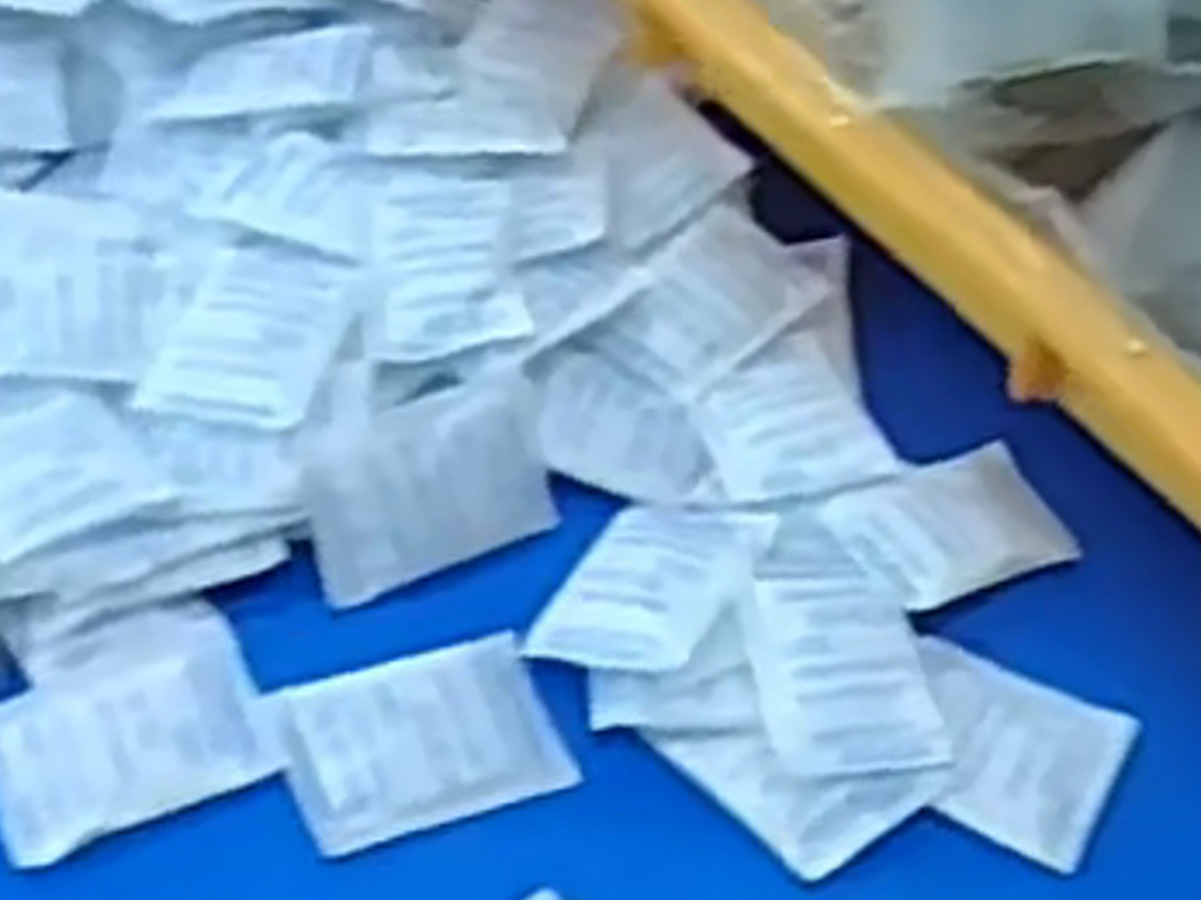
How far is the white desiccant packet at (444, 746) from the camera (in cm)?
40.2
